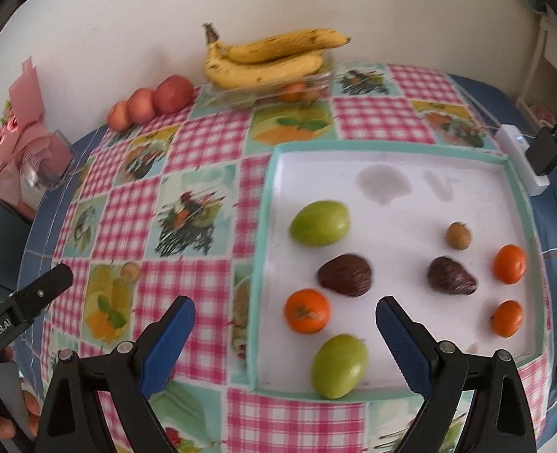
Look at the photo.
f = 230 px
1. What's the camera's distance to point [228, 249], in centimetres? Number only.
22.9
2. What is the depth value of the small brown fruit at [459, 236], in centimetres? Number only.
16.1
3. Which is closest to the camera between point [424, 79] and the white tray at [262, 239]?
white tray at [262, 239]
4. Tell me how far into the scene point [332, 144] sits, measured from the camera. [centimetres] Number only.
22.2
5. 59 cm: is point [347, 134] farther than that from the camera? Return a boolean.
false
